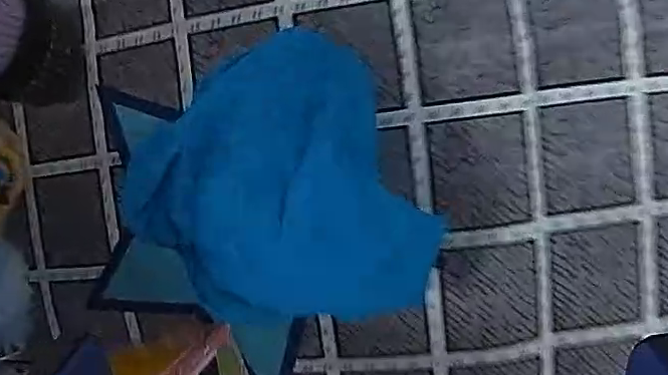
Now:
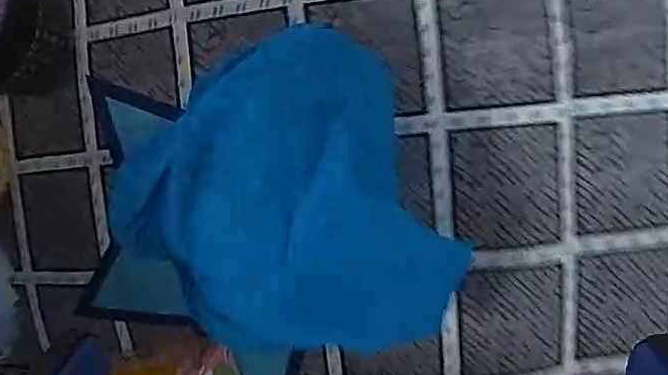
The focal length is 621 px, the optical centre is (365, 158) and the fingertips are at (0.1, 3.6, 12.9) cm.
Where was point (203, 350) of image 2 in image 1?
[207, 333]
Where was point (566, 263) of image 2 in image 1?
[538, 240]
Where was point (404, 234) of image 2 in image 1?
[388, 219]
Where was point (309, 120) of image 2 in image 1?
[300, 113]
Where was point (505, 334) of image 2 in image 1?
[486, 308]
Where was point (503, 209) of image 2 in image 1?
[478, 192]
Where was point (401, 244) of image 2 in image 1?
[384, 220]
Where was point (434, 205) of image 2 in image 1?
[415, 191]
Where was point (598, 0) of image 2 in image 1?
[555, 0]
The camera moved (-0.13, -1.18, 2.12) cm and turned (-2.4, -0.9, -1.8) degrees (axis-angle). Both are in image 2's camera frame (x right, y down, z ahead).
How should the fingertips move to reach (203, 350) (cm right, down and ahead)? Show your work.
Match in image 1: (207, 333)
Lens distortion: significant, but it mostly cancels in the depth
Without the rotation = (207, 333) rotated by (2.4, 0.9, 1.8) degrees = (214, 300)
Shift in y = 300 - 350 = -50 px
Pixels from centre = 300 - 158 = 142 px
Depth = (focal length × move down - pixels from centre × move ahead) / shift = (621 × (-1.18) - 142 × 2.12) / (-50) = (-732.78 - 301.04) / (-50) = -1033.82 / (-50) = 20.7 cm
Right of the camera ≈ -5.7 cm
Down from the camera ≈ 6.8 cm
Offset = (right, down, depth) - fingertips = (-5.7, 6.8, 20.7) - (0.1, 3.6, 12.9) = (-5.8, 3.2, 7.8) cm
Would closing now pinch that exact spot? no
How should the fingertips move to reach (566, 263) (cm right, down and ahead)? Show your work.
Match in image 1: (538, 240)
Lens distortion: small
Without the rotation = (538, 240) rotated by (2.4, 0.9, 1.8) degrees = (545, 220)
Shift in y = 220 - 263 = -43 px
Pixels from centre = 220 - 158 = 62 px
Depth = (focal length × move down - pixels from centre × move ahead) / shift = (621 × (-1.18) - 62 × 2.12) / (-43) = (-732.78 - 131.44) / (-43) = -864.22 / (-43) = 20.1 cm
Right of the camera ≈ 6.8 cm
Down from the camera ≈ 3.6 cm
Offset = (right, down, depth) - fingertips = (6.8, 3.6, 20.1) - (0.1, 3.6, 12.9) = (6.7, 0.0, 7.2) cm
Would closing now pinch that exact spot? no
